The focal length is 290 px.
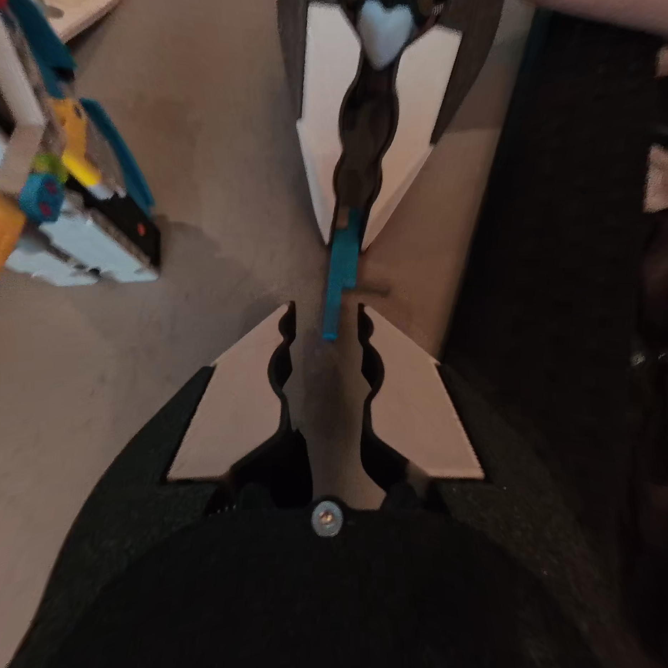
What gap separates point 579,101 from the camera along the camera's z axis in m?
0.207

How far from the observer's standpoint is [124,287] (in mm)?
163

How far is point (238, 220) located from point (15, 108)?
10.4 centimetres

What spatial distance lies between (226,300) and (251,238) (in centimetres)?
4.3

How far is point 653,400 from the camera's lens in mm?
181

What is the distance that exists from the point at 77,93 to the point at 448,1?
0.232 meters

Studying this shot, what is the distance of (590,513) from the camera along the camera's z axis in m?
0.139

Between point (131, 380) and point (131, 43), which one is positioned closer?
point (131, 380)

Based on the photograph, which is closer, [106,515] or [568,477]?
[106,515]

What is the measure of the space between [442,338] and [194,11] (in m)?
0.307

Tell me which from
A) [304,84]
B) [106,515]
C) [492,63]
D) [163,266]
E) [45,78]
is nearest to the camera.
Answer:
[106,515]

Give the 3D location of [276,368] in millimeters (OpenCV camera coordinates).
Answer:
(-19, 11, 95)

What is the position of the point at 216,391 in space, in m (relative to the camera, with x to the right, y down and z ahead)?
(-0.034, 0.017, 0.083)

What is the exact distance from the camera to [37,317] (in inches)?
6.04

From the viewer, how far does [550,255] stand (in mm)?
173

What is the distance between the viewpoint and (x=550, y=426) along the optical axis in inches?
5.80

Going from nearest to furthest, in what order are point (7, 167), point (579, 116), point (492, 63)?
point (7, 167), point (579, 116), point (492, 63)

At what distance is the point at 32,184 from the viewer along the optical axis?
7.6 cm

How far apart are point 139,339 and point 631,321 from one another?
278mm

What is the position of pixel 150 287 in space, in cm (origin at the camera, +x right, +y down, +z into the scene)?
(-10.6, -2.7, 16.4)

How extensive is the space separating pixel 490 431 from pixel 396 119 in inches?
5.69

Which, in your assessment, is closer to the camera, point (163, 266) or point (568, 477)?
point (568, 477)

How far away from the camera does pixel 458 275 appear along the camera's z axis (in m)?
0.186
